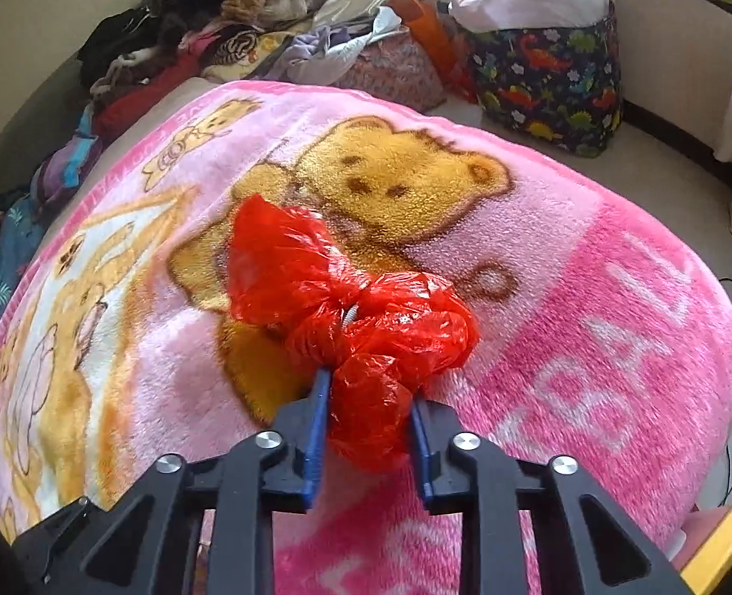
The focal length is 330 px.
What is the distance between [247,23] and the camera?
1.017 m

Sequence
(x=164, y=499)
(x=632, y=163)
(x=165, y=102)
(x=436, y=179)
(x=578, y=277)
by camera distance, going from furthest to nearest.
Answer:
(x=165, y=102) > (x=632, y=163) > (x=436, y=179) > (x=578, y=277) > (x=164, y=499)

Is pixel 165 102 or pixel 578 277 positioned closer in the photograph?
pixel 578 277

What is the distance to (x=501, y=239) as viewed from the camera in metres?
0.151

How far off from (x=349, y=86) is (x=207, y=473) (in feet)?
3.892

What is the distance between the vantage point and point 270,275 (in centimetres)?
14.5

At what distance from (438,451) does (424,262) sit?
0.101m

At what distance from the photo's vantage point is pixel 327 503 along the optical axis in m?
0.117

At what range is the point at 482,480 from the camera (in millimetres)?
63

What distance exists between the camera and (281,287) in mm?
141

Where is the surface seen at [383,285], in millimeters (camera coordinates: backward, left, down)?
(-124, -7, -5)

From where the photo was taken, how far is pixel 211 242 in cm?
21.0

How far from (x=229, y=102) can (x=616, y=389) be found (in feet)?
2.018

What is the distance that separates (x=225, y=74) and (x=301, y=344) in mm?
1467

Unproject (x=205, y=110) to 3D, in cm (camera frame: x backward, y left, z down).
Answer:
(-48.4, 29.6, -34.4)

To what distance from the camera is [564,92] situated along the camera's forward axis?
64.6cm

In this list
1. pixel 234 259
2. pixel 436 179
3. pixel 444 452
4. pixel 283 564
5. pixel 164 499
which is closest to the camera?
pixel 164 499

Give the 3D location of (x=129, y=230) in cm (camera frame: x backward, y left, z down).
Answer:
(-29.9, 26.9, -7.6)

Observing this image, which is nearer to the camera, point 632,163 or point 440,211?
point 440,211

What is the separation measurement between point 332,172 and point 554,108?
881 millimetres

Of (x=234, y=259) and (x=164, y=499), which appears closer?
(x=164, y=499)

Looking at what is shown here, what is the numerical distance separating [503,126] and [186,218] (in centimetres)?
105.2

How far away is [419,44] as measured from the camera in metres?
1.009
